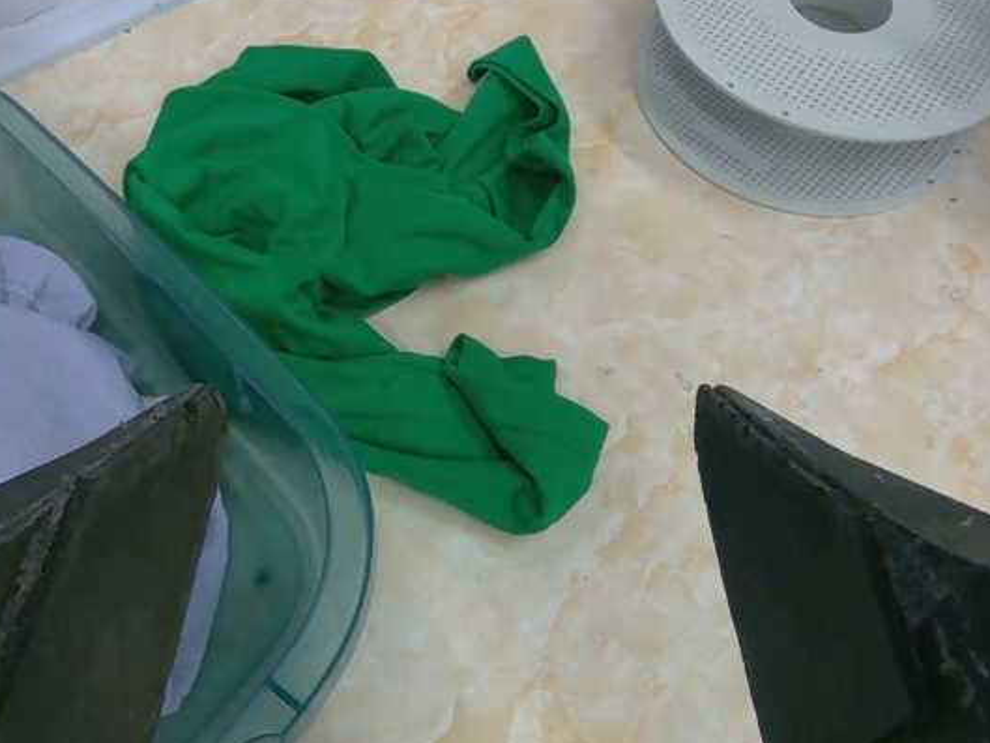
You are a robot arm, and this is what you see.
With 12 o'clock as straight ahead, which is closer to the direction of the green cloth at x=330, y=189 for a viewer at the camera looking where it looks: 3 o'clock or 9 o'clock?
9 o'clock
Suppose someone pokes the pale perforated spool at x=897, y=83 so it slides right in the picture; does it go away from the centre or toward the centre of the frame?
away from the centre
